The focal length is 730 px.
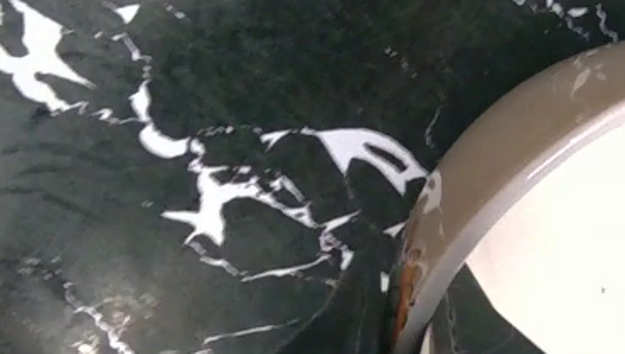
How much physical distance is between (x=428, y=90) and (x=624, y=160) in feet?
0.150

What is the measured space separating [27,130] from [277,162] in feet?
0.171

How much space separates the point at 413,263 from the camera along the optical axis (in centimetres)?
11.2

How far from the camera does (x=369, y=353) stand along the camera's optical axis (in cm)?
9.2

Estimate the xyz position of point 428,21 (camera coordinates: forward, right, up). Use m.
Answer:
(0.151, 0.025, 0.032)

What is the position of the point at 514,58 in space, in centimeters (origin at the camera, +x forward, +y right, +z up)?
(15.4, 4.4, 2.6)

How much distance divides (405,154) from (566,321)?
5.5 centimetres

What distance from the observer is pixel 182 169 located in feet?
0.548

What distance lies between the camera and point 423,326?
0.341 feet

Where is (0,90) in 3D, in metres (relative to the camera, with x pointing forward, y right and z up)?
(0.159, -0.062, 0.018)

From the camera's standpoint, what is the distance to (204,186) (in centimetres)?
16.9

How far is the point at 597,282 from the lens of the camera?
0.165 metres

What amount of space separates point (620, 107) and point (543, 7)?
0.059 m

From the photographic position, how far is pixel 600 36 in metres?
0.151

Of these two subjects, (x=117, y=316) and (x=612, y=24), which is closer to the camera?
(x=612, y=24)

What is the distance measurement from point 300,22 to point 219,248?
5.8cm

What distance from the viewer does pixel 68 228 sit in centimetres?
17.4

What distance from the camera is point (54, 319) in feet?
0.609

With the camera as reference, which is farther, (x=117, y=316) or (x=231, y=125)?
(x=117, y=316)

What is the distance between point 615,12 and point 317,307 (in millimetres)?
99
